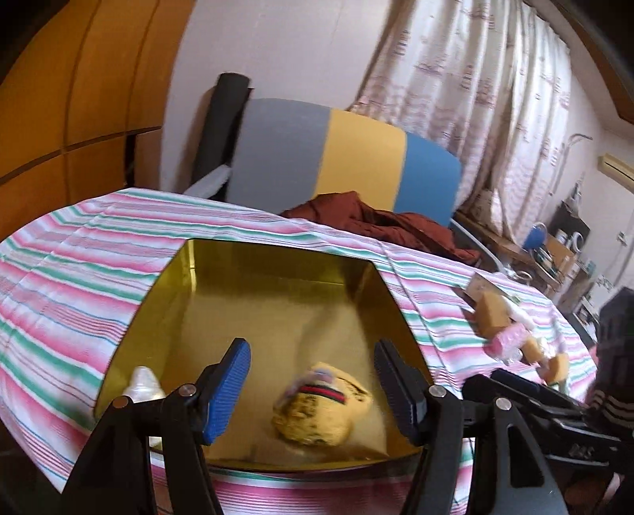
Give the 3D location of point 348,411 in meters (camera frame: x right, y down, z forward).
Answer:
(0.029, 0.102, 0.165)

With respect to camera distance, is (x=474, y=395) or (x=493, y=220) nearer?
(x=474, y=395)

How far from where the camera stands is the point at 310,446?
17.2cm

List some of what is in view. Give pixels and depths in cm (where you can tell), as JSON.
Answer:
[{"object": "table", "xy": [60, 277]}, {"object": "gold tin", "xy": [277, 301], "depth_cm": 31.8}]

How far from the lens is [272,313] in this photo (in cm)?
29.9

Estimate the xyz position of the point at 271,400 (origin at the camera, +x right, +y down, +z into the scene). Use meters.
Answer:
(-0.037, 0.115, 0.204)

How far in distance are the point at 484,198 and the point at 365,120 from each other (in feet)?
2.99

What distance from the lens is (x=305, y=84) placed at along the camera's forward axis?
970mm

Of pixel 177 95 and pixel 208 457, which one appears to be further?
pixel 177 95

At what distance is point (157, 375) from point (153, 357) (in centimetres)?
2.3

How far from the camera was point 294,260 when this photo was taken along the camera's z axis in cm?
34.9

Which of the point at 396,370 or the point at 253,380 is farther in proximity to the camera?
the point at 253,380

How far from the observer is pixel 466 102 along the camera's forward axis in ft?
2.91

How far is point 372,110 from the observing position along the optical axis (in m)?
1.04

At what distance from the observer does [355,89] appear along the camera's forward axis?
3.281 ft

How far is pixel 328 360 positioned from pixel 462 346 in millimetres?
227

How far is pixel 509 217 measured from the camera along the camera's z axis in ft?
4.19

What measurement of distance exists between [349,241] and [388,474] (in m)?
0.44
